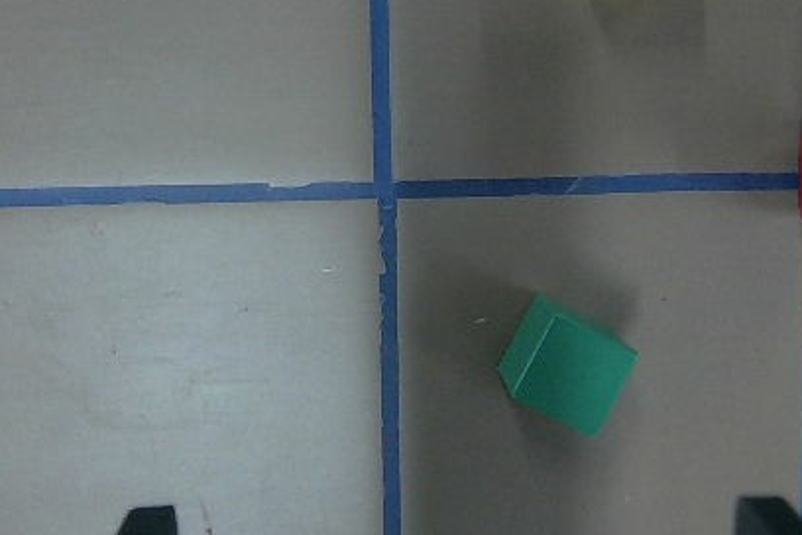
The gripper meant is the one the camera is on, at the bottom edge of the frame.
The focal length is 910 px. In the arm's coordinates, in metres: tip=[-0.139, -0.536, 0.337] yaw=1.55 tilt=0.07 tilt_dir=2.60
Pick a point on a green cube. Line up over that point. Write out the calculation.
Green cube: pixel (567, 368)
Going straight down, the gripper lands at: (385, 266)
Offset right in the picture ~ 0.089 m
Offset up in the picture ~ -0.048 m
Picture right, in the arm's axes = (cos(yaw), sin(yaw)) = (cos(1.55), sin(1.55)) = (0.021, 1.000)
Picture up, in the arm's axes = (-sin(yaw), cos(yaw)) = (-1.000, 0.021)
Move = offset right * picture right + offset up * picture up = 0.089 * (0.021, 1.000) + (-0.048) * (-1.000, 0.021) = (0.050, 0.088) m
Target = tip + move = (-0.139, -0.536) + (0.050, 0.088) = (-0.089, -0.448) m
Length of the move = sqrt(0.050**2 + 0.088**2) = 0.101 m
Lined up to begin with (within 0.02 m)? 0.101 >= 0.02, so no
